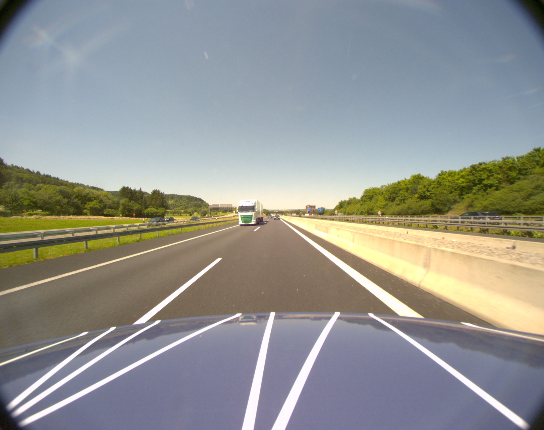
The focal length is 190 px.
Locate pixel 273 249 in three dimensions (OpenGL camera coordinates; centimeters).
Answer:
(3, -153, -904)

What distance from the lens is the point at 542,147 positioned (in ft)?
117

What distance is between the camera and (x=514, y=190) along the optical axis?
32734 mm

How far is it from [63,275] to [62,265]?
2.18m

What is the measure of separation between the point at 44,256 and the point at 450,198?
63078mm

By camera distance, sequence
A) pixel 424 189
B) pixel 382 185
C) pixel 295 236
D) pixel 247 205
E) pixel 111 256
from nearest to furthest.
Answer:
pixel 111 256
pixel 295 236
pixel 247 205
pixel 424 189
pixel 382 185

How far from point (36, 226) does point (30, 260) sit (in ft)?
113

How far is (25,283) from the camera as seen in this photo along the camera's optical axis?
5.25m

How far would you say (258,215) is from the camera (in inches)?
1233

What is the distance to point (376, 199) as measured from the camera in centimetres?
7953

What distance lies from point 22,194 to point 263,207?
61967 millimetres

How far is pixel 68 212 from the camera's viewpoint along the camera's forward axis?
63.5 metres

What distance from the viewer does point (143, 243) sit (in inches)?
501

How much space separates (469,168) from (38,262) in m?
78.6

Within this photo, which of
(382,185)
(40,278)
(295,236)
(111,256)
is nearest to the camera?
(40,278)

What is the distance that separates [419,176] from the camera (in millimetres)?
63799

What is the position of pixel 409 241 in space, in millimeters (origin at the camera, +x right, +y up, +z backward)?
(4860, -866, -6816)

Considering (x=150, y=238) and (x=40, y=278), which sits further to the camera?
(x=150, y=238)

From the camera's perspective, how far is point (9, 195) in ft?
141

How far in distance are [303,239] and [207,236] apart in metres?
7.83

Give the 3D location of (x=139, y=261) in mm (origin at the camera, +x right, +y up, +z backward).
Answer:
(-5140, -1718, -7377)

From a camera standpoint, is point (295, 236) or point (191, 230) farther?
point (191, 230)

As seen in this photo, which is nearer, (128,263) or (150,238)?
(128,263)
